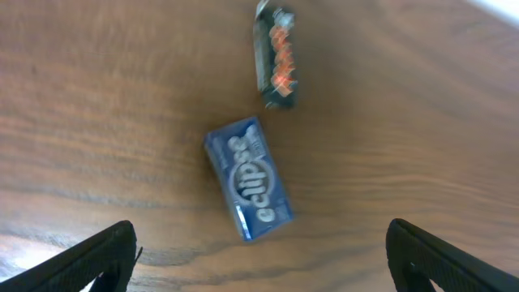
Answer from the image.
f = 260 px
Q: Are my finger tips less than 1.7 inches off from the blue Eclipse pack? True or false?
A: False.
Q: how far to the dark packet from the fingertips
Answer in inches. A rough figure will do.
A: Around 6 inches.
